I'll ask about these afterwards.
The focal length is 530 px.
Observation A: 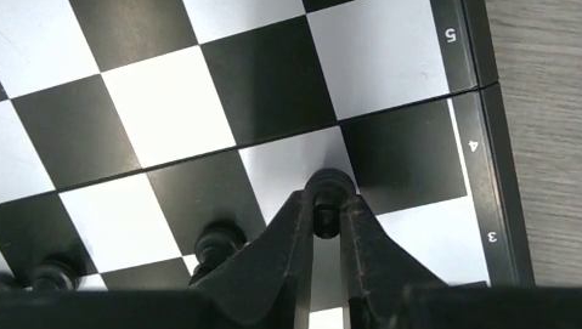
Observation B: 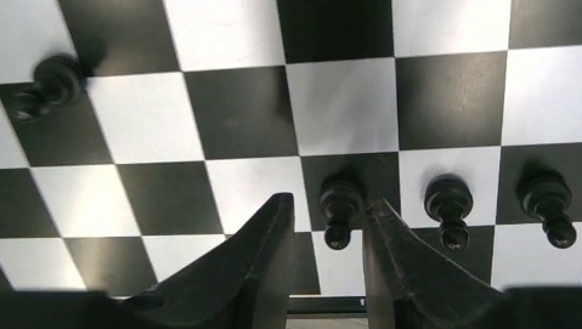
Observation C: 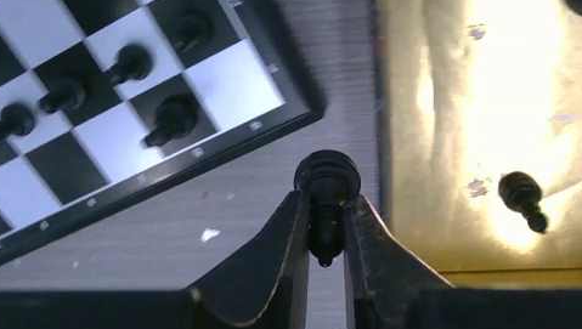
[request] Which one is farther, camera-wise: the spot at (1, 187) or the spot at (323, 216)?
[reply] The spot at (1, 187).
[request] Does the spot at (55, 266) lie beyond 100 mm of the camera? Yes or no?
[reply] Yes.
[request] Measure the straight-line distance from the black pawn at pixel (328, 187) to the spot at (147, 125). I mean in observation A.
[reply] 58 mm.
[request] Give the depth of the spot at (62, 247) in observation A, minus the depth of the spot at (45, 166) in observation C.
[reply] -79 mm.
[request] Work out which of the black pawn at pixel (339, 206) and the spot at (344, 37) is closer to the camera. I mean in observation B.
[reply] The spot at (344, 37).
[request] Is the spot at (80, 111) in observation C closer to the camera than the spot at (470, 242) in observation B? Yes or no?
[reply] No.
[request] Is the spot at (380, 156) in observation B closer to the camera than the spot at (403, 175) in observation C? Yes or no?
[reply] Yes.
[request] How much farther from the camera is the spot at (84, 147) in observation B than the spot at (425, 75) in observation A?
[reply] 37 mm.
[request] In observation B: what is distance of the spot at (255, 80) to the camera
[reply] 157 mm.
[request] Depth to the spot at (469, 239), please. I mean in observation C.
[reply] 265 mm.
